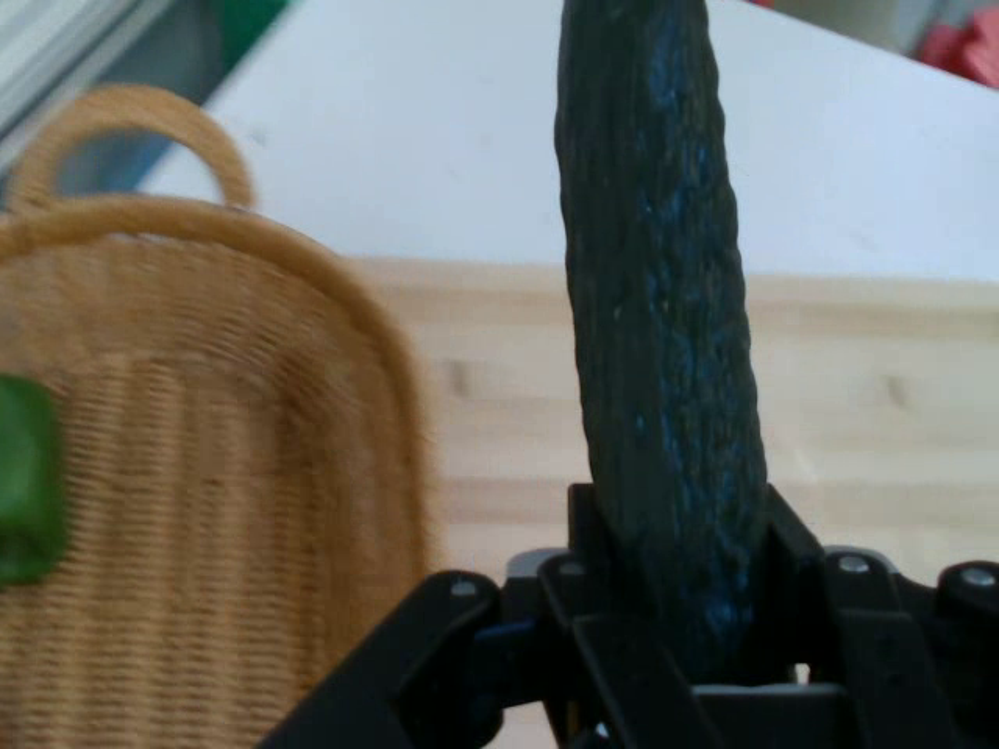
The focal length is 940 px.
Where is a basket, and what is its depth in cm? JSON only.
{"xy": [217, 515], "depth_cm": 43.4}
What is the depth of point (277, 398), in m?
0.465
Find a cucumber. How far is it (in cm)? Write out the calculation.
Location: (661, 314)
Edges: (576, 354), (748, 329)
Apparent size = sqrt((748 - 576)^2 + (354 - 329)^2) = 174 px
Real size: about 2.8 cm
Distance = focal length * real size / apparent size = 940 * 2.8 / 174 = 15.1 cm
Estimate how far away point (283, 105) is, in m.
0.583
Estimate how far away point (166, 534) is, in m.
0.426
